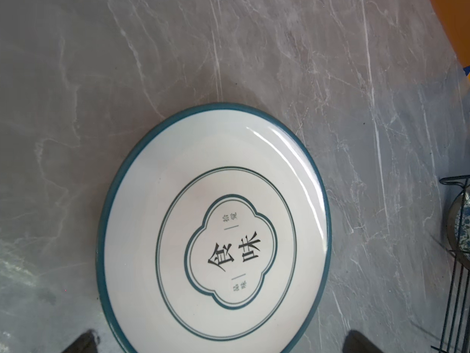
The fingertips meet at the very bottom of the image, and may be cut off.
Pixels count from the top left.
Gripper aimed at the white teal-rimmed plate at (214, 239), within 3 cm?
yes
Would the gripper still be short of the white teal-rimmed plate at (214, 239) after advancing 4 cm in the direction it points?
yes
